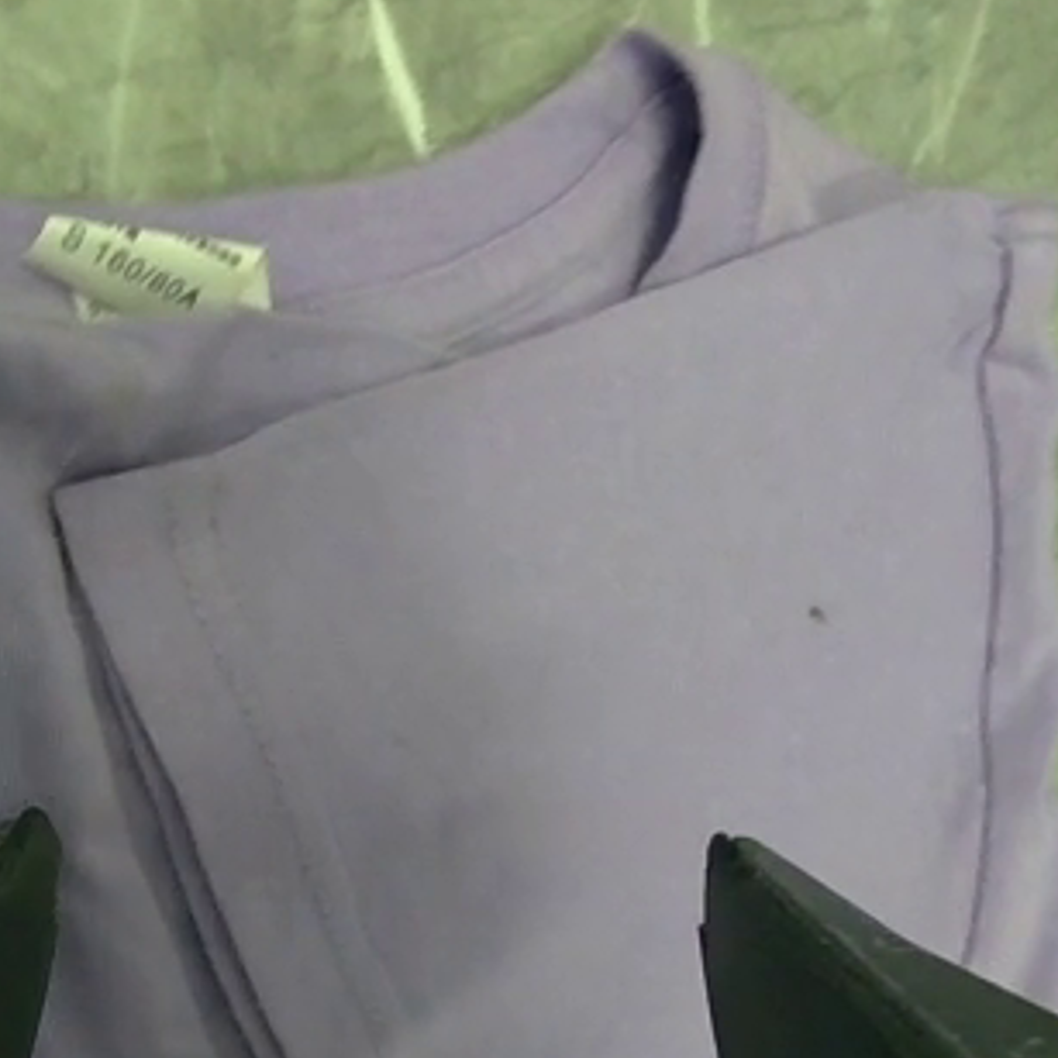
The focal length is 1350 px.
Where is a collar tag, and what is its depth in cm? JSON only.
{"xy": [153, 267], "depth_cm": 16.6}
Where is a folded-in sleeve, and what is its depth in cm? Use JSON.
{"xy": [642, 587], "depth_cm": 21.9}
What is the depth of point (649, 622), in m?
0.220
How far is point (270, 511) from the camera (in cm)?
17.4
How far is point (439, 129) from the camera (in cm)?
20.5
